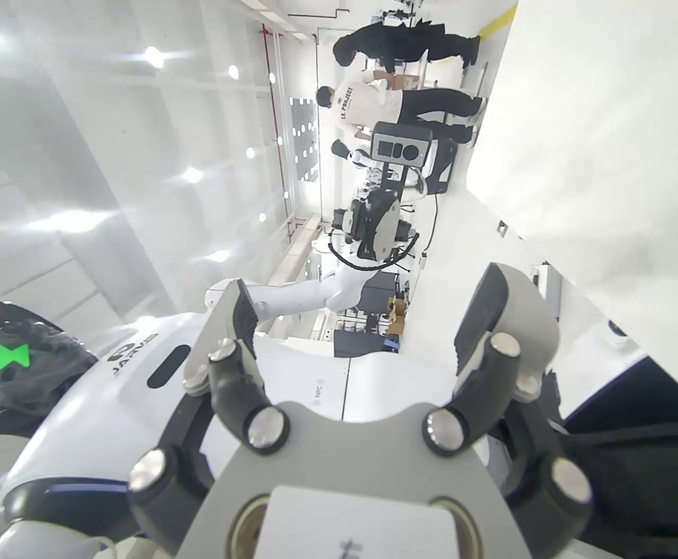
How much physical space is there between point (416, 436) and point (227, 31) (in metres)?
7.46

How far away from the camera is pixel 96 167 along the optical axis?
2.96 m

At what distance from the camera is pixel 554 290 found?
3.688ft

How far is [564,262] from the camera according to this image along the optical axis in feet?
1.05

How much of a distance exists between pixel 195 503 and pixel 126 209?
473.1 cm

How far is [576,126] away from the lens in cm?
31.3

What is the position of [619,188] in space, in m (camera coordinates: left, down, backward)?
(-0.279, -0.078, -0.253)

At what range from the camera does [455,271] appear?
2.57m

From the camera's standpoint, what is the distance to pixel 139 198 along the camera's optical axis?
3578mm

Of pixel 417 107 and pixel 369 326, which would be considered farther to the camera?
pixel 369 326

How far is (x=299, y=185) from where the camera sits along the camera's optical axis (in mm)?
7580

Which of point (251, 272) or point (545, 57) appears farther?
point (251, 272)

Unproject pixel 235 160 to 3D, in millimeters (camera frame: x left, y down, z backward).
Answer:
(2953, -2410, -5624)

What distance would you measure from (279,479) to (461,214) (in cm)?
283.2

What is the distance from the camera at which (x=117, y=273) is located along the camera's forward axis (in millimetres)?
3679

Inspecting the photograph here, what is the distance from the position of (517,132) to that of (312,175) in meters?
7.62

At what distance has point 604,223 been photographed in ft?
0.88

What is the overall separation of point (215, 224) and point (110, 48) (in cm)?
297.3

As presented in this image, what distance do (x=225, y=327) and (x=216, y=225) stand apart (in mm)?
6139

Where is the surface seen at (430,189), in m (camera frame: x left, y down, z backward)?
(-0.922, -0.924, -3.036)

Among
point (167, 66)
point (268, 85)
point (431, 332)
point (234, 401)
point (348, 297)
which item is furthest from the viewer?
point (268, 85)

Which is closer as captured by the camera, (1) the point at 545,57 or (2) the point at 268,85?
(1) the point at 545,57

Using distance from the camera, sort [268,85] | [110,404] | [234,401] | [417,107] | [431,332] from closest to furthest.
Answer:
[234,401]
[110,404]
[417,107]
[431,332]
[268,85]
